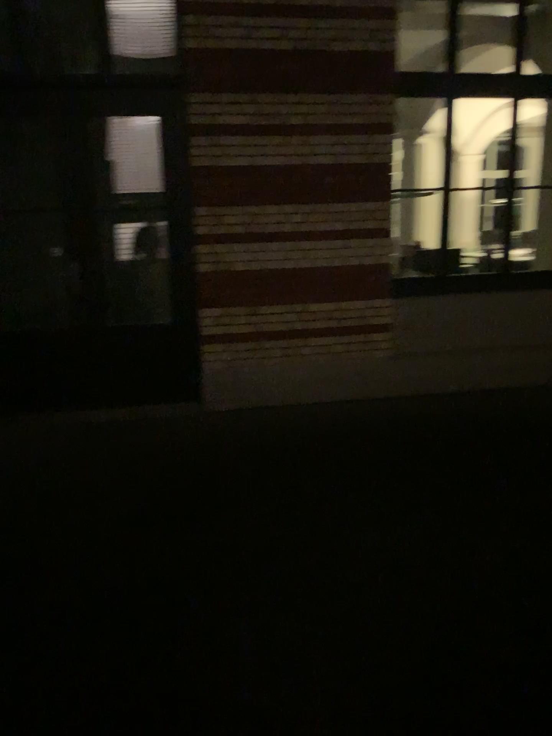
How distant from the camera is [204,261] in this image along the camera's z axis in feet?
15.3

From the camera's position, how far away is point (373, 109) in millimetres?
4574

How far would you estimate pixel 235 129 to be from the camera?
4477mm

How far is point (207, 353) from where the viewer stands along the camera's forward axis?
4816mm

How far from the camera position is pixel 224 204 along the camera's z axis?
459cm

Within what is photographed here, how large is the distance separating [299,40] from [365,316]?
211 cm

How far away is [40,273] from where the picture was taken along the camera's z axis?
4.69m

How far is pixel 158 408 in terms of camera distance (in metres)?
4.91

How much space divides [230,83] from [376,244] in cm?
162

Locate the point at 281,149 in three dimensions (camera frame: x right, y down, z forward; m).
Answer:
(0.05, -1.57, 4.55)

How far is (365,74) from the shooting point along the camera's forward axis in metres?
4.52

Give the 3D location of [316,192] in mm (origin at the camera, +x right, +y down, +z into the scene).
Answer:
(317, -1280, 4660)

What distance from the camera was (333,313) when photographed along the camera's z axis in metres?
4.91

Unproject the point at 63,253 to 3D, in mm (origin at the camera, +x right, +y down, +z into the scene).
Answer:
(-1624, -821, 4676)
